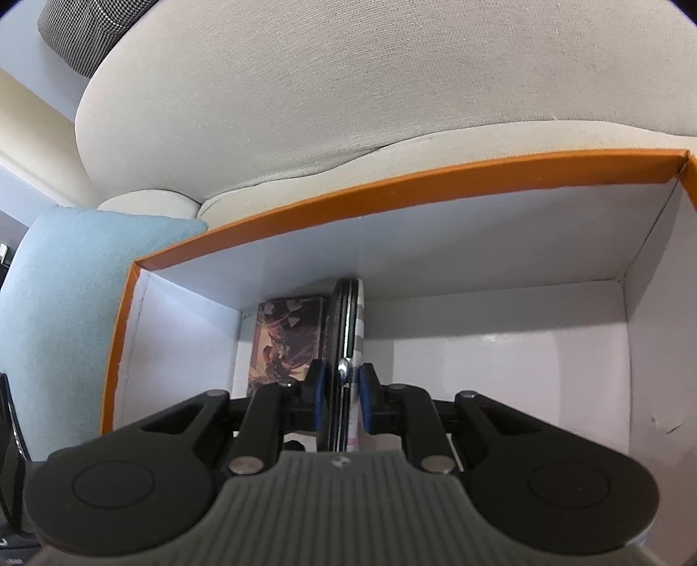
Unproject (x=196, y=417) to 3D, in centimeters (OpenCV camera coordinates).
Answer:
(-3.5, 3.1, 7.2)

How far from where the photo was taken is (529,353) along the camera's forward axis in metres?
0.143

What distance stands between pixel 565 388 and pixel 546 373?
0.046ft

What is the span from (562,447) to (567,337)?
0.363 ft

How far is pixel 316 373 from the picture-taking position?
0.372 ft

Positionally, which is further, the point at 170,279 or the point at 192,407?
the point at 170,279

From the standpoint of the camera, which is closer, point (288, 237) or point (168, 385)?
point (288, 237)

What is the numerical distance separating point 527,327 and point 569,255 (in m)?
0.047

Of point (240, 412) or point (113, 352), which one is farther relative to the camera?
point (113, 352)

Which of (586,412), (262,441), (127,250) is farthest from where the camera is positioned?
(127,250)

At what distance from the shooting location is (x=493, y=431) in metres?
0.063

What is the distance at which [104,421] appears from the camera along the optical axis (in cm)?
14.9

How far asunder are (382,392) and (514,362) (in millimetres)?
95

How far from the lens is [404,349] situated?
18.2 cm

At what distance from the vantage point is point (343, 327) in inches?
5.26

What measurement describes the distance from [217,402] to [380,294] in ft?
0.421

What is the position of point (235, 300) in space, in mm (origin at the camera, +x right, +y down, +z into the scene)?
(-71, 4, 229)

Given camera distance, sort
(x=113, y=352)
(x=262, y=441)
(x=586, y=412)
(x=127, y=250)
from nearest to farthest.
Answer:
(x=262, y=441)
(x=586, y=412)
(x=113, y=352)
(x=127, y=250)

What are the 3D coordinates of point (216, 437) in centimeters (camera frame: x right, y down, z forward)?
(-3.0, 3.7, 7.3)

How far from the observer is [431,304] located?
182mm

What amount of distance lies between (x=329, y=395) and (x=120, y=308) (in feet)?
0.482

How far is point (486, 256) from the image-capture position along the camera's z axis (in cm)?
13.4

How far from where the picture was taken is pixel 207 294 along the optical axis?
226 millimetres
